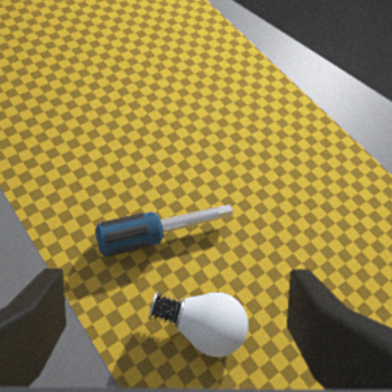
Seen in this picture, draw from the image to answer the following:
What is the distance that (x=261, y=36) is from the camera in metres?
0.39

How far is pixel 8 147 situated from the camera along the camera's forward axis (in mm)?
288

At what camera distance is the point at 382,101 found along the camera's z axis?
14.38 inches

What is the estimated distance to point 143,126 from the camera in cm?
31.5

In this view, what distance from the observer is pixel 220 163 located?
30.8cm

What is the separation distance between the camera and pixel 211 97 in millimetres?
340

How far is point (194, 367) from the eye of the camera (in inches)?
9.18

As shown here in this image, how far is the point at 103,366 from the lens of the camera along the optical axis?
22.6 centimetres

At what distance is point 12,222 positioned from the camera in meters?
0.26
